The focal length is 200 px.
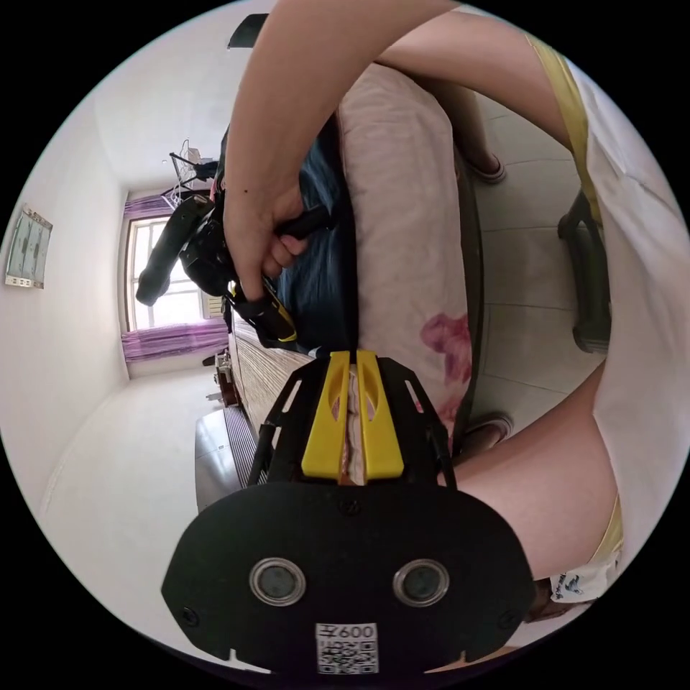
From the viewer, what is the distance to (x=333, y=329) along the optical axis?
0.247 m

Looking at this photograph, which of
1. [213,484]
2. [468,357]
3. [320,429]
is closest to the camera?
[320,429]

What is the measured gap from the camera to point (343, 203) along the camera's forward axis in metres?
0.195

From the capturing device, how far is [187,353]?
344.3 centimetres

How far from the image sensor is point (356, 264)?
0.225 meters

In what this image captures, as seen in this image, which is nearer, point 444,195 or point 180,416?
point 444,195

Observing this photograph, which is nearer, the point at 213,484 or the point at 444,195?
the point at 444,195

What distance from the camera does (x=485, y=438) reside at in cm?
66.0

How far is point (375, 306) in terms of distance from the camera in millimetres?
233

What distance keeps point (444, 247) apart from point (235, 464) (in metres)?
1.951

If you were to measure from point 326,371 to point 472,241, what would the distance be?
341 mm

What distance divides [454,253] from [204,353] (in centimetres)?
467.8

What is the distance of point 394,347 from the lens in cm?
24.5

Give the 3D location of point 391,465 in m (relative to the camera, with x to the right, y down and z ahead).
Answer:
(0.015, 0.039, 0.063)

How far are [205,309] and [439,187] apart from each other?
480.7 centimetres

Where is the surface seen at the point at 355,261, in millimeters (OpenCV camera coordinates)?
(7, -104, 219)

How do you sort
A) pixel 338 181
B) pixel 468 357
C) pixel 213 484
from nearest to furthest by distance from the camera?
pixel 338 181
pixel 468 357
pixel 213 484

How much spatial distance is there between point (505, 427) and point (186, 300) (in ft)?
17.110

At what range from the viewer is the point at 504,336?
0.628 metres

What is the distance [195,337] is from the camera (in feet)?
11.416

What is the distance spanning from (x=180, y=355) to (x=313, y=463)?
4811 millimetres

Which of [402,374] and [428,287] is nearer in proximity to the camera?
[402,374]

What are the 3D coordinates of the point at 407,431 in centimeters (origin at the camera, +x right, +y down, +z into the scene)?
(2.3, 3.2, 7.5)
